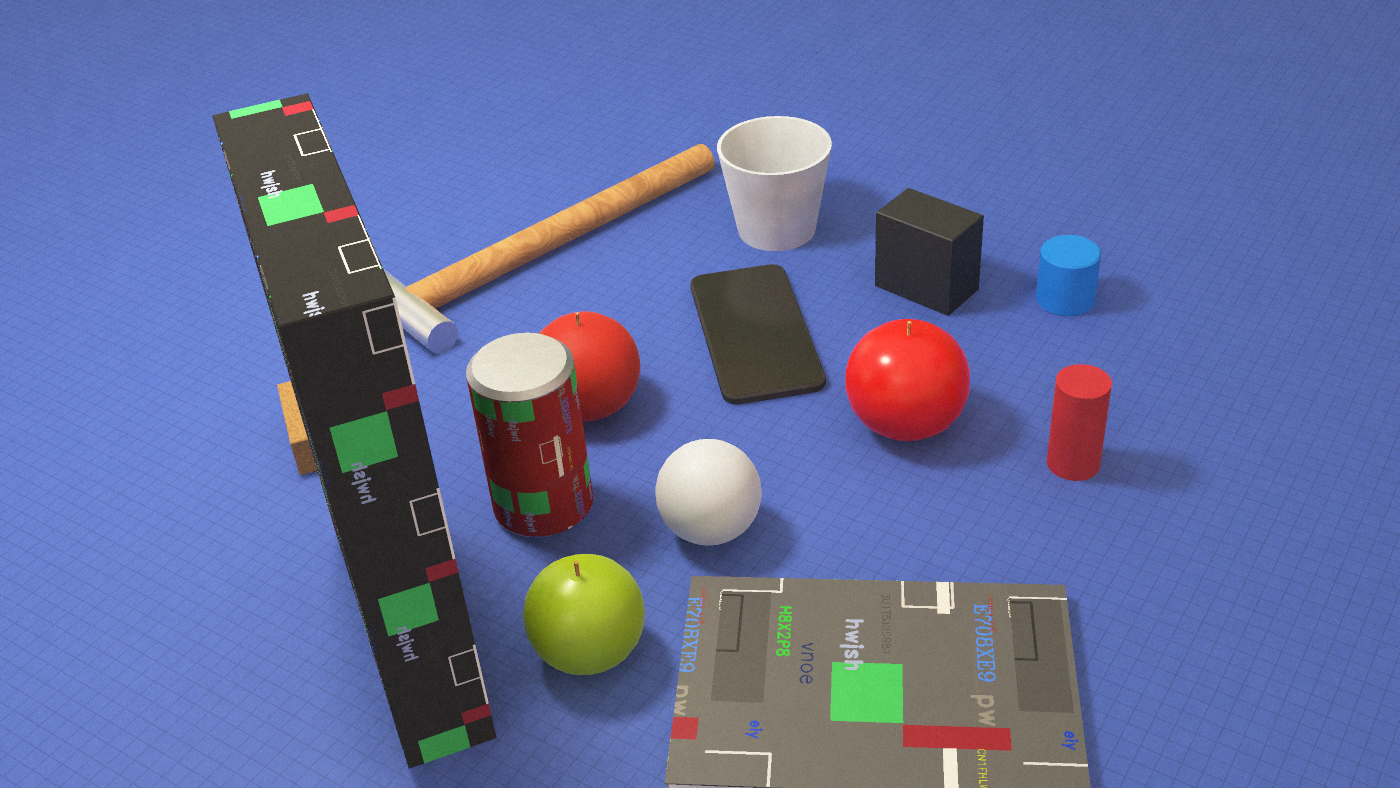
So is the phone at <756, 335> further from the camera than 61 cm, would you say? Reply YES or NO. YES
So is the box at <928, 250> further from the camera than 60 cm, would you say? Reply YES or NO. YES
So is pixel <402, 485> further from the camera than 50 cm, would you say? Reply YES or NO. YES
So is the cup at <775, 197> further from the camera than 200 cm, would you say? Reply YES or NO. NO
So is pixel <734, 282> further from the camera than 200 cm, would you say? Reply YES or NO. NO
So is the can at <531, 433> further from the camera than 55 cm, would you say? Reply YES or NO. YES
How far off is pixel <771, 334> from whoever took this picture? Roughly 112.6 cm from the viewpoint.
What distance separates pixel <81, 320> from the camera? It's roughly 120.7 cm from the lens.
